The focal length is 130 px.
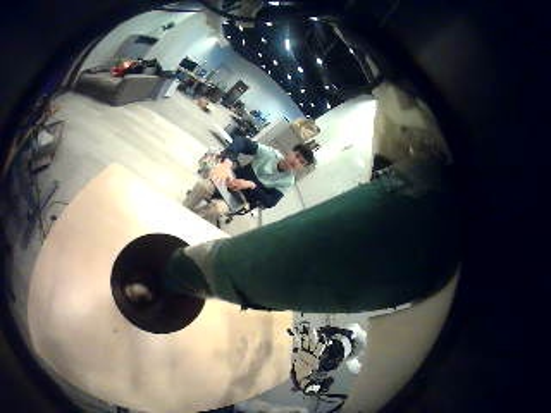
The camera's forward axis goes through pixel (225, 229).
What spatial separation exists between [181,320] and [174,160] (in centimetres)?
188.5

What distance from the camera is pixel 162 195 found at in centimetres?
45.1

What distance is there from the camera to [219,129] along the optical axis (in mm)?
2840

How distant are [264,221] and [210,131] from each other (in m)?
2.599

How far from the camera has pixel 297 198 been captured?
1.845 m

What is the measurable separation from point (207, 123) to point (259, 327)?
415.3cm

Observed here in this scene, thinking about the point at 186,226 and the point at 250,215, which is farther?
the point at 250,215

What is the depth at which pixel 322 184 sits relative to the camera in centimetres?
154.4

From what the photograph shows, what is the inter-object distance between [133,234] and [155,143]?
173.6cm

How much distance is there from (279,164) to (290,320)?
1115 millimetres

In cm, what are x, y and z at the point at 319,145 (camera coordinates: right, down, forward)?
(150.4, -137.1, 156.5)

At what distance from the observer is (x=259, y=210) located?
2.442 m

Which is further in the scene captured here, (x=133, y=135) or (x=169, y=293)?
(x=133, y=135)

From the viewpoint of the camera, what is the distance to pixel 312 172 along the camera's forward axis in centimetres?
179.7

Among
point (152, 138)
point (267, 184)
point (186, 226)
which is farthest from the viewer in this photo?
point (152, 138)

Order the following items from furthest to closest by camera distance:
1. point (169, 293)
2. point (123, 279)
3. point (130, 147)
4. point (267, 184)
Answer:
point (130, 147) > point (267, 184) > point (169, 293) > point (123, 279)

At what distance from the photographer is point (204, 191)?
2.914 feet

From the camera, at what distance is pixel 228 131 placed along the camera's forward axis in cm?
315.2

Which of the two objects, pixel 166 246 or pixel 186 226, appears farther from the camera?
pixel 186 226

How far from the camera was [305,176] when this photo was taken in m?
1.894

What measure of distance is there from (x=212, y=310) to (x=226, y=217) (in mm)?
1414

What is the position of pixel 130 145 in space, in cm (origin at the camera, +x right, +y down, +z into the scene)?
(-114.6, -99.2, 110.7)

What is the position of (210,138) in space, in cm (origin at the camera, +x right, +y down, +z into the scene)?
(-37.3, -209.0, 256.8)
